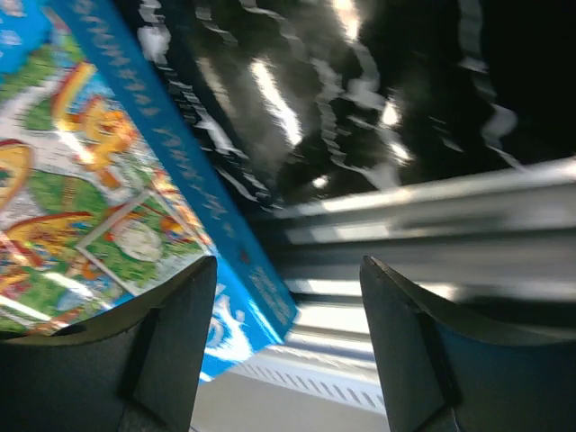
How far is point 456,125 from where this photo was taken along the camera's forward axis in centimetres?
9.5

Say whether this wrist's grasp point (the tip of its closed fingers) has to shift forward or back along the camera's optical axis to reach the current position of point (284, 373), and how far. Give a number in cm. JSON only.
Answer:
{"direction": "forward", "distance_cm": 12.0}

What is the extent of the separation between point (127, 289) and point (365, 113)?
12.6 cm

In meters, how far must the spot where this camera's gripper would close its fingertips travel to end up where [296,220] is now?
0.020

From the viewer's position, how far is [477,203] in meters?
0.107

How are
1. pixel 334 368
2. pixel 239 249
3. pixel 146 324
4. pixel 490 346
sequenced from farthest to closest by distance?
pixel 334 368 → pixel 239 249 → pixel 146 324 → pixel 490 346

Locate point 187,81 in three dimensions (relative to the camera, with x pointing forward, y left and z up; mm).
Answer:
(130, 38, 51)

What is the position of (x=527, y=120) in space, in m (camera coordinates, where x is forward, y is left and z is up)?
(0.086, -0.059, 0.025)

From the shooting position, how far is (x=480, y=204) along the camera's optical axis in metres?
0.107

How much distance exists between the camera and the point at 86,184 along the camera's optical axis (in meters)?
0.141

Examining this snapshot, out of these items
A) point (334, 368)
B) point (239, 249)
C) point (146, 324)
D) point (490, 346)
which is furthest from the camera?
point (334, 368)

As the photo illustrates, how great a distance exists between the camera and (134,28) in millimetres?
125

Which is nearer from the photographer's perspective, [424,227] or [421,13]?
[421,13]

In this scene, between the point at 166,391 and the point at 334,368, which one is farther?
the point at 334,368

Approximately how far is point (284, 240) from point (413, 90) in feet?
0.298

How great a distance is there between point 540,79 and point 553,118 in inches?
0.41

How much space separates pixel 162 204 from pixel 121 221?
0.064ft

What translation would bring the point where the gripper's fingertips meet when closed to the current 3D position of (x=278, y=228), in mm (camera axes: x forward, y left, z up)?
(12, 4, 16)

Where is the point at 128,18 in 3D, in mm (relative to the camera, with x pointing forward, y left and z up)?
(124, 58, 72)

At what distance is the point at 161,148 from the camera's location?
0.458ft

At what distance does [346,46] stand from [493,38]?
0.117ft

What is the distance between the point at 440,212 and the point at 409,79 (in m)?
0.045

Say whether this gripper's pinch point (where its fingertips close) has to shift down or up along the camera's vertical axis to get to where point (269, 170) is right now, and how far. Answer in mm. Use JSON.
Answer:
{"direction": "up", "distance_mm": 39}

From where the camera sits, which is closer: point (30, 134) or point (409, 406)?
point (409, 406)

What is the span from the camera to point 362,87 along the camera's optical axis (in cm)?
10.1

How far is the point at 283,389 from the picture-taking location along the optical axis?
0.294 m

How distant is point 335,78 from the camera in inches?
4.05
